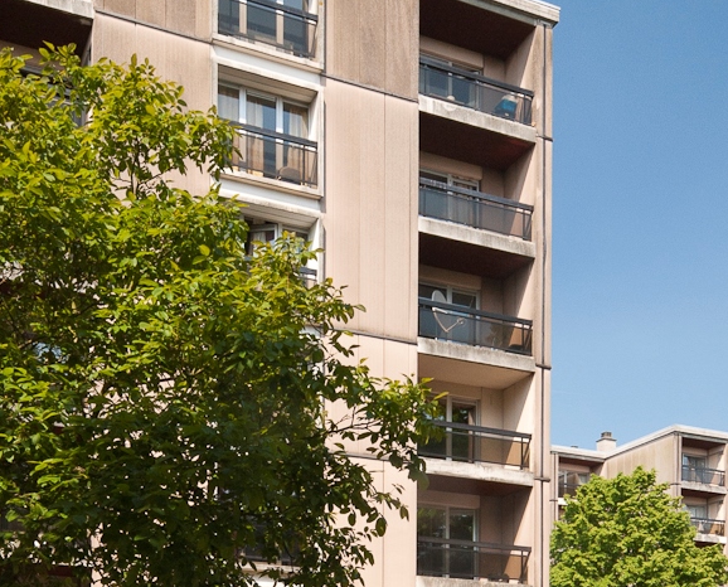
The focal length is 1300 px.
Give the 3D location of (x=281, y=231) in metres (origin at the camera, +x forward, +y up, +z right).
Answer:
(30.65, 1.47, -1.95)

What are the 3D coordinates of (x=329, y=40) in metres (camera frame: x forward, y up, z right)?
(31.90, 6.18, -0.85)

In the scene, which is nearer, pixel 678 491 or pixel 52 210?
pixel 52 210

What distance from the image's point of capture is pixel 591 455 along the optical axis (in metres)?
64.8

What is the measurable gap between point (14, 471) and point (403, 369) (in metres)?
15.7

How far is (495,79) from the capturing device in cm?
3611

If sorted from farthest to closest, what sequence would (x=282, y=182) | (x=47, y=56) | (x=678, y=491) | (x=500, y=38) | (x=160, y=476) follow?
(x=678, y=491) → (x=500, y=38) → (x=282, y=182) → (x=47, y=56) → (x=160, y=476)

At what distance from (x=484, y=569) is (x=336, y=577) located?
55.7 ft

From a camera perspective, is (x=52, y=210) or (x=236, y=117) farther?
(x=236, y=117)

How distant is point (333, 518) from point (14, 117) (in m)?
7.00

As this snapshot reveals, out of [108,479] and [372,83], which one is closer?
[108,479]

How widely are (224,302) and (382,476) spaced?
14.4 metres

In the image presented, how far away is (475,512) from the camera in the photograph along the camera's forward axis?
34170 millimetres

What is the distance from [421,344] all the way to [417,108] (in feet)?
19.7

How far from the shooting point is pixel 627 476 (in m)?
47.6

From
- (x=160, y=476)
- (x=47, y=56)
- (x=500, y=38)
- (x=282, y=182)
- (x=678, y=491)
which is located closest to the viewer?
(x=160, y=476)

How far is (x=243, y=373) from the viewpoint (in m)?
16.0

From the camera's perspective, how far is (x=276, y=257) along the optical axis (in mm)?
18576

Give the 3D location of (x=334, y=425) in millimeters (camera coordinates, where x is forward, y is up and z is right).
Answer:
(17852, -1814, -409)

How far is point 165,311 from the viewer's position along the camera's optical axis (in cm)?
1565

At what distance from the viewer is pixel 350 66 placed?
32.1m

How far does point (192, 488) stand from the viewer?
50.8 ft

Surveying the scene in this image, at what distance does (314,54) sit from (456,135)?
479 centimetres
